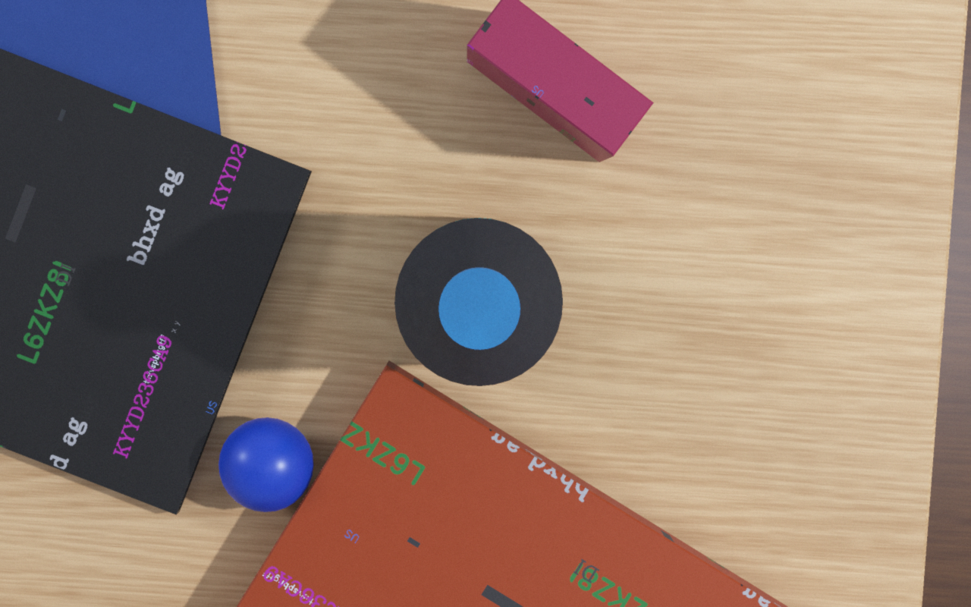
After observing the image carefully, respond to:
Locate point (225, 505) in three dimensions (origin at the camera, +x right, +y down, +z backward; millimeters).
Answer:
(-121, 94, -906)

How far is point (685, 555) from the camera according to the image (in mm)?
878

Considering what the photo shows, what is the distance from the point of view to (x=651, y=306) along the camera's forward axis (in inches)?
35.56

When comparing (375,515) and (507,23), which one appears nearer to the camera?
(507,23)

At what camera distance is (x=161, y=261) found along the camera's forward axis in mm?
887

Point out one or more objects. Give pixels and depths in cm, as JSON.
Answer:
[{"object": "bottle", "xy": [479, 302], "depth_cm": 71.4}, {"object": "ball", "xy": [265, 464], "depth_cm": 86.2}]

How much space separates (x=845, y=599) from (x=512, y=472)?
17.2 cm

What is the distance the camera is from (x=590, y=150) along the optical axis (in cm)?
87.0

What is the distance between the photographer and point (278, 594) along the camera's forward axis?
87.7 centimetres

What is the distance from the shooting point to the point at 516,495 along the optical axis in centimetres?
87.6

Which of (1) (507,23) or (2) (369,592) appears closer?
(1) (507,23)

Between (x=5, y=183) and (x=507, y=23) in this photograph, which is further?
(x=5, y=183)

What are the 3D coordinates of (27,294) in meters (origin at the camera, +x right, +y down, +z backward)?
(-0.209, -0.004, -0.887)

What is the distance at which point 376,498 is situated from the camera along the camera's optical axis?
0.88 metres

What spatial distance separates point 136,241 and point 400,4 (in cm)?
16.3

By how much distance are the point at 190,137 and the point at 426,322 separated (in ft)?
0.64

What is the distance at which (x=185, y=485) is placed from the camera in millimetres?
891
